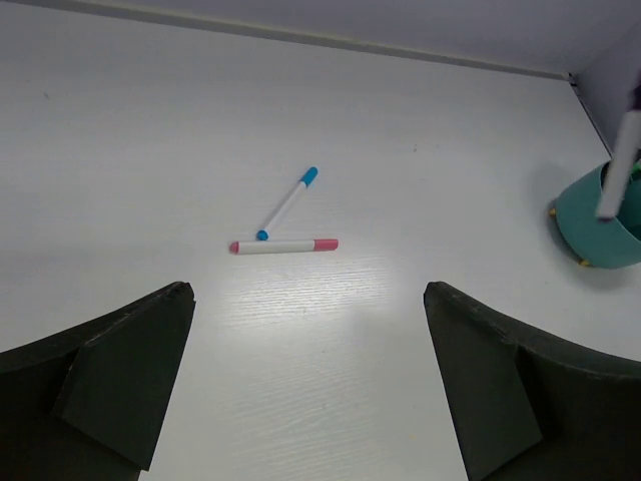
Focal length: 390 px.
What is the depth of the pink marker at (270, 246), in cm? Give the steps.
Actual size ~ 12.1 cm
Endpoints: (229, 248), (337, 244)
Size in the image = sqrt((337 - 229)**2 + (248 - 244)**2) = 108 px
Depth = focal length * actual size / size in the image = 390 * 12.1 / 108 = 43.7 cm
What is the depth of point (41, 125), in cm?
39.8
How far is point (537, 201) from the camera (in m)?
0.617
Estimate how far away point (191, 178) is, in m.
0.431
